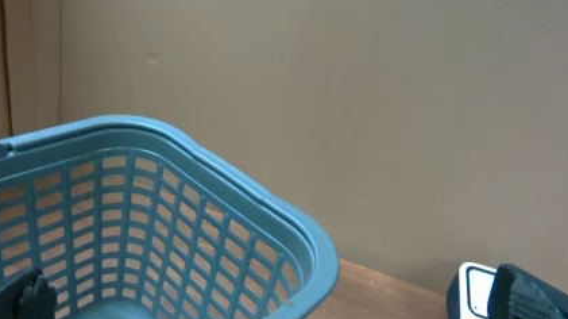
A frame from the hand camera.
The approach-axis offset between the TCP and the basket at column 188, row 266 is 12 in.
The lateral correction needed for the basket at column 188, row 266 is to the left.
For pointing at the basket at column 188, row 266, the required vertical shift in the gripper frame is down.
